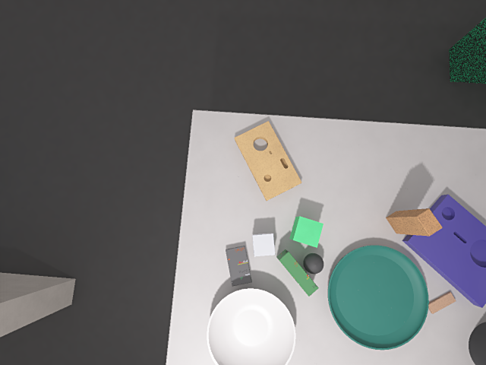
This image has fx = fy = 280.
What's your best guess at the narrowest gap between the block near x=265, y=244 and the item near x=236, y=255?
Around 1.5 centimetres.

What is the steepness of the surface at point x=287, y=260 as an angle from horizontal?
Around 1 deg.

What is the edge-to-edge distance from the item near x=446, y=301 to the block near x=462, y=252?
Around 1.3 centimetres.

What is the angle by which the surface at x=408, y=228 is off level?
Around 90 deg.

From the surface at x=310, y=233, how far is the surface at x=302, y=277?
Around 8.3 centimetres.

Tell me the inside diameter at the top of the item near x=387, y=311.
Around 18.8 centimetres.

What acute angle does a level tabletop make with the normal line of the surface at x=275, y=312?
Around 56 deg.

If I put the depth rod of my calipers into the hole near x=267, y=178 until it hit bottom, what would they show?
Around 0.9 centimetres.

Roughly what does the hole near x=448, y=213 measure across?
Around 2.6 centimetres.

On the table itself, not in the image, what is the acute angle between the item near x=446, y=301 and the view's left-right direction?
Around 27 deg.

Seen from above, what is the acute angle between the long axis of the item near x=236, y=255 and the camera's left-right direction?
Around 79 deg.

